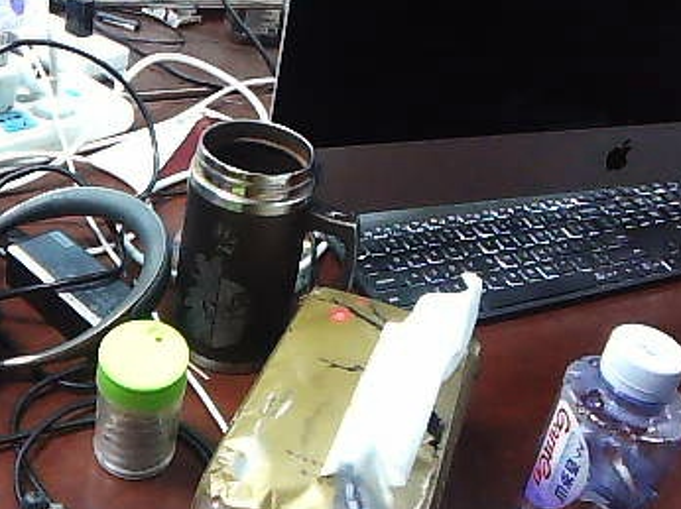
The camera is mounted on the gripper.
The gripper needs to line up with the green-lidded jar at pixel (142, 362); what side-to-side move does that take? Report lengths in meters. No need to be exact. 0.05 left
How far does the camera sit from the green-lidded jar at pixel (142, 362)? Report lengths in meters. No need to be exact. Number only. 0.49
